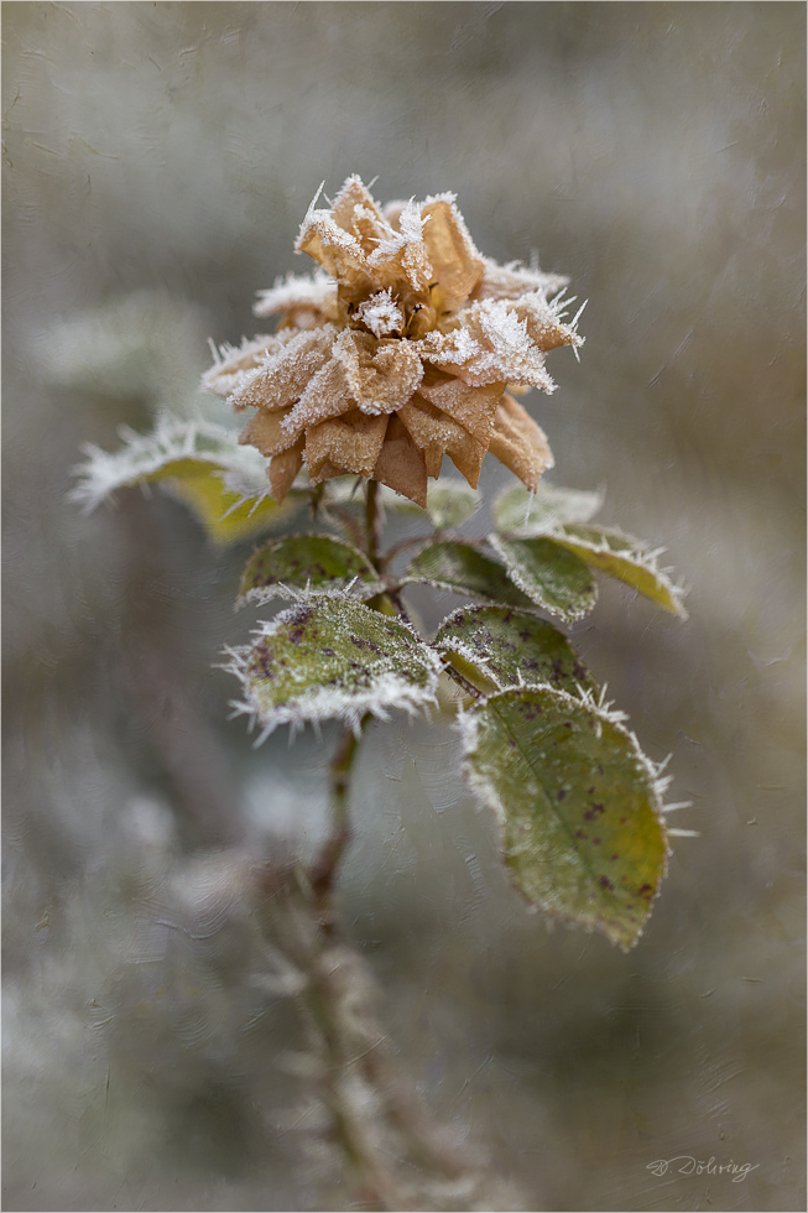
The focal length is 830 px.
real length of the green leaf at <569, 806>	4.0cm.
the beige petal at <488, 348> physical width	1.9cm.
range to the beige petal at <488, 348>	13.3cm.
